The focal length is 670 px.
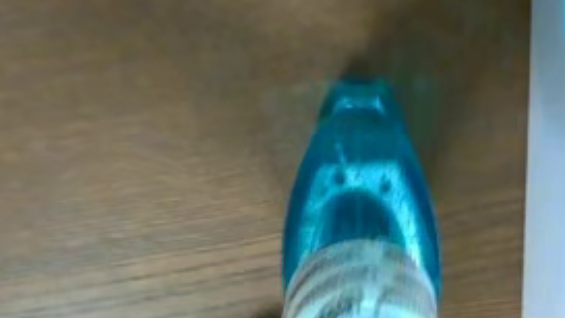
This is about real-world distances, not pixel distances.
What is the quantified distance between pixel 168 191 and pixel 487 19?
158 millimetres

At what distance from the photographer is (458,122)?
287 millimetres

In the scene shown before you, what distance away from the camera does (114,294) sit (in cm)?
32.2

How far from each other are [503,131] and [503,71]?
2.6cm

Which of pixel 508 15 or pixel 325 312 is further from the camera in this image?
pixel 508 15

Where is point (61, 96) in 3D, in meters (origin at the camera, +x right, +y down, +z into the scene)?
(-0.099, -0.028, 0.306)

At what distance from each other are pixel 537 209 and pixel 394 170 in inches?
4.79

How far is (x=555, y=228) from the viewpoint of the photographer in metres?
0.235

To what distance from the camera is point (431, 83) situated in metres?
0.285

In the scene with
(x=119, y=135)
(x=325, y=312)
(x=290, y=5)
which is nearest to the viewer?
(x=325, y=312)

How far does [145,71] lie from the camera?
299 millimetres

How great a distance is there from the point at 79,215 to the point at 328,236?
195 mm

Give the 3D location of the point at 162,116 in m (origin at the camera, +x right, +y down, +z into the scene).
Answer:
(-0.053, -0.019, 0.302)

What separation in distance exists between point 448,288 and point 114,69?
178 mm

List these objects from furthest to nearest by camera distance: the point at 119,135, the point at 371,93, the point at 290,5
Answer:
the point at 119,135, the point at 290,5, the point at 371,93

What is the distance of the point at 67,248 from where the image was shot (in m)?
0.320

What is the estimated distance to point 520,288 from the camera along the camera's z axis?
29.7cm

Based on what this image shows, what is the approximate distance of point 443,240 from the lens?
29.7 centimetres

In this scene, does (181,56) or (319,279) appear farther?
(181,56)

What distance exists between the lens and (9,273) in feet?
1.071

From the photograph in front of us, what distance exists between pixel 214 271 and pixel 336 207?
164mm

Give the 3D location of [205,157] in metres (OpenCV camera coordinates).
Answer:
(-0.034, 0.000, 0.303)

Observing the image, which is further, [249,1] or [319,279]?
[249,1]
